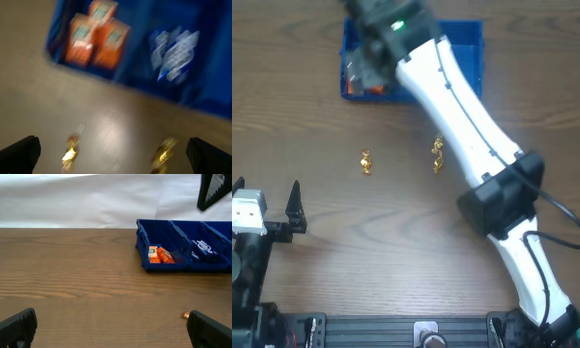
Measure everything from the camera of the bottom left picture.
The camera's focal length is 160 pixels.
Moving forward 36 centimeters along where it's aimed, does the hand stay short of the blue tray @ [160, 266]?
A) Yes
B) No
B) No

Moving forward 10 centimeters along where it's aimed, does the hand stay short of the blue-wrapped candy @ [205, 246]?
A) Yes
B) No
A) Yes

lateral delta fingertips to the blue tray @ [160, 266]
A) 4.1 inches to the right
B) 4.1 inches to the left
A) 4.1 inches to the right

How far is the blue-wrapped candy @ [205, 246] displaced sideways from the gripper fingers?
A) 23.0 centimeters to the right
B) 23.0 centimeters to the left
A) 23.0 centimeters to the right

